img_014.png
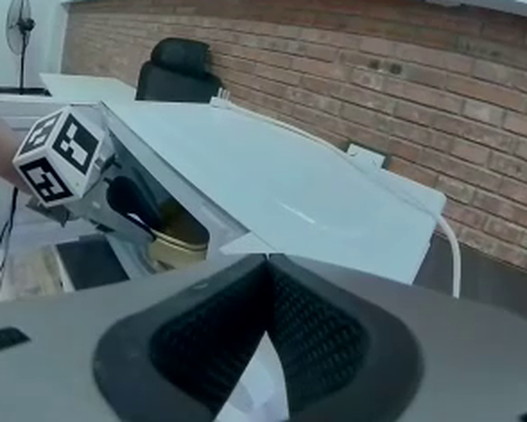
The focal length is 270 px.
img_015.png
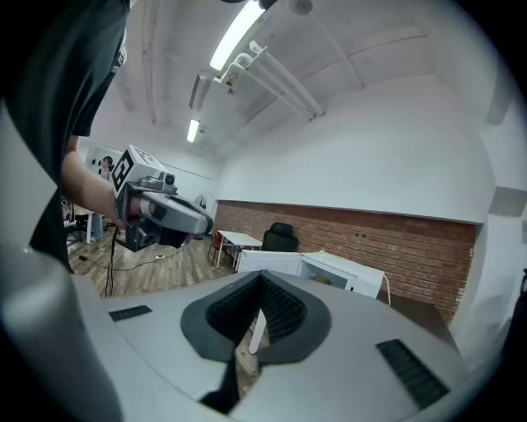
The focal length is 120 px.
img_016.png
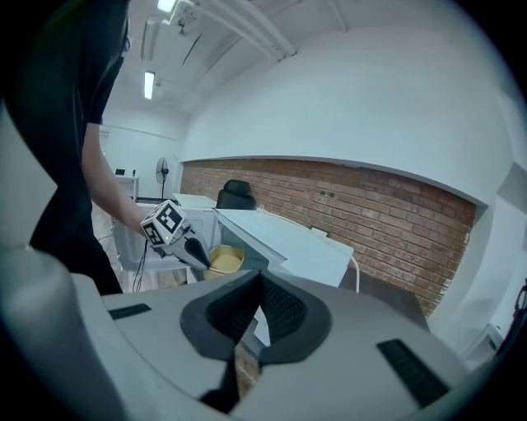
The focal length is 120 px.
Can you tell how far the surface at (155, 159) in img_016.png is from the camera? 296.6 cm.
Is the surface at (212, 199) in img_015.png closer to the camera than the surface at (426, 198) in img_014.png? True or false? False.
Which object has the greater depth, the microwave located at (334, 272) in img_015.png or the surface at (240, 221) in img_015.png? The surface at (240, 221) in img_015.png.
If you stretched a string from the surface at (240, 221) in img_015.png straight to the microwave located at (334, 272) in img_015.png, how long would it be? 243.4 cm.
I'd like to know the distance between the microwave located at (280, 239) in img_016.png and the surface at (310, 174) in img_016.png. 75.1 cm.
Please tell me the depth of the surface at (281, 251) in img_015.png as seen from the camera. 151.8 cm.
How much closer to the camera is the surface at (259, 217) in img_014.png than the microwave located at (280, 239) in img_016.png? 10.7 cm.
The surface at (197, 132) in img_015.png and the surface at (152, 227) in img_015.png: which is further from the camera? The surface at (197, 132) in img_015.png.
